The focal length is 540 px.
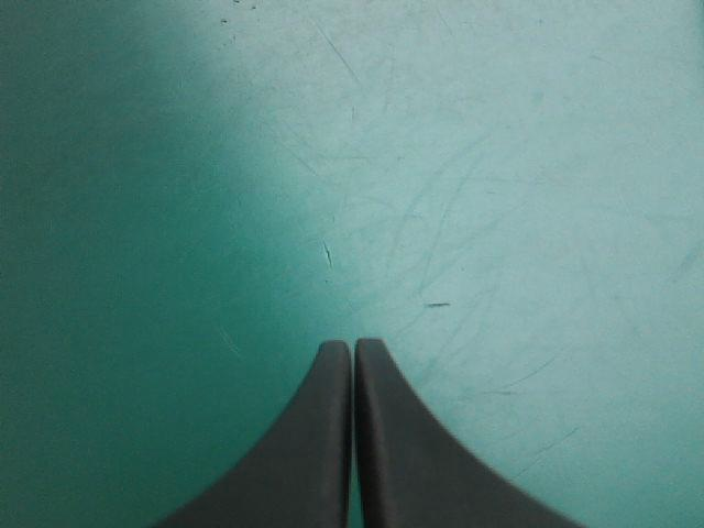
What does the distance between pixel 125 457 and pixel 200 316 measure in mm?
60

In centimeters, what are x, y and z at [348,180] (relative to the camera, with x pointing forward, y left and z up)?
(24.4, 0.0, 2.5)

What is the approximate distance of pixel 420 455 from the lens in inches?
2.90

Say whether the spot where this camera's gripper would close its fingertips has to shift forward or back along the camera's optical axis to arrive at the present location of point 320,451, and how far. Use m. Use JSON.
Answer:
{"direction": "back", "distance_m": 0.045}

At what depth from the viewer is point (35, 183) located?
0.855 ft

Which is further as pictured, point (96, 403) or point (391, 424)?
point (96, 403)

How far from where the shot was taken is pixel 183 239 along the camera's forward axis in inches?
9.57

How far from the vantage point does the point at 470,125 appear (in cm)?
24.5

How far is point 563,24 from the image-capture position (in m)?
0.255

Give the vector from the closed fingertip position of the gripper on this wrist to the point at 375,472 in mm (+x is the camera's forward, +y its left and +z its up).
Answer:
(-47, -2, 0)

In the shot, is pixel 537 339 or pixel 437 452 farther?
pixel 537 339

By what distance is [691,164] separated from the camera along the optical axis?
0.227 m

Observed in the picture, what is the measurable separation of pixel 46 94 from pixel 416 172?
0.625ft

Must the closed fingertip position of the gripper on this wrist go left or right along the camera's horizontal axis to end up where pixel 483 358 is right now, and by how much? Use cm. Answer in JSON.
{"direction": "right", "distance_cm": 5.1}

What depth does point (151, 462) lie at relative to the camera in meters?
0.214

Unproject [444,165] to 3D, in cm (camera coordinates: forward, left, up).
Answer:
(24.0, -4.3, 3.2)

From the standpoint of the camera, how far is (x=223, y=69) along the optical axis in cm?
27.0

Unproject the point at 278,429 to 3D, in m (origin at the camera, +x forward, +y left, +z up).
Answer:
(0.082, 0.010, -0.029)

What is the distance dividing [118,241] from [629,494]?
0.744 ft

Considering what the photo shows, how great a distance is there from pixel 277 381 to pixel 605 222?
14.7 cm

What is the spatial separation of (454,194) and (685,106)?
0.345 feet

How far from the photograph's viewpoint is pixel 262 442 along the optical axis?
78mm

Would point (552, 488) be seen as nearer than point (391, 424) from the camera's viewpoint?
No

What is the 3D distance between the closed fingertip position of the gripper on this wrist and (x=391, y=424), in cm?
3.8

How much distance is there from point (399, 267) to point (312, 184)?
0.055m
